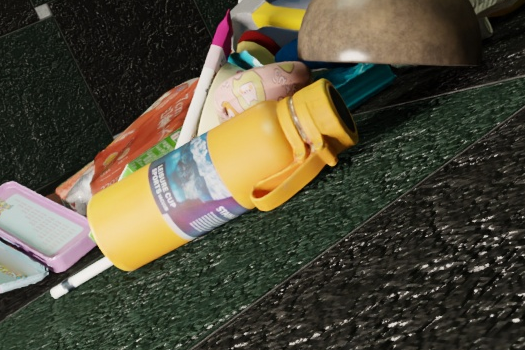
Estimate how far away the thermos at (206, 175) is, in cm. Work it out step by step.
Edges: (100, 246), (349, 110)
Physical size parallel to the image plane ≈ 23.8 cm
Size in the image = √((349 - 100)² + (246 - 110)²) = 284 px
Focal length ≈ 920 px
Depth = focal length · physical size / size in the image = 920 · 23.8 / 284 = 77.1 cm
